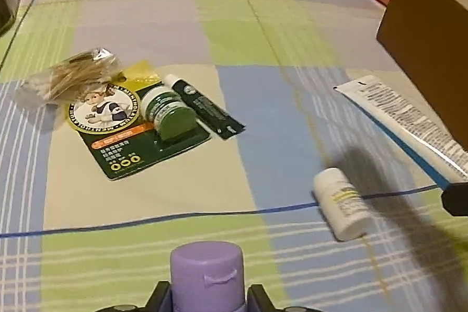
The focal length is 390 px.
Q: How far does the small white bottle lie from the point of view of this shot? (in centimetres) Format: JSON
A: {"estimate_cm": 23.9}
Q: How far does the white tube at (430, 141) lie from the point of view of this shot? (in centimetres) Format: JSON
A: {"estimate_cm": 19.2}
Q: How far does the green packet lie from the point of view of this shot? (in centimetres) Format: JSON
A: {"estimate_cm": 28.2}
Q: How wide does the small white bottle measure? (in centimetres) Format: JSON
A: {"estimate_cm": 2.7}
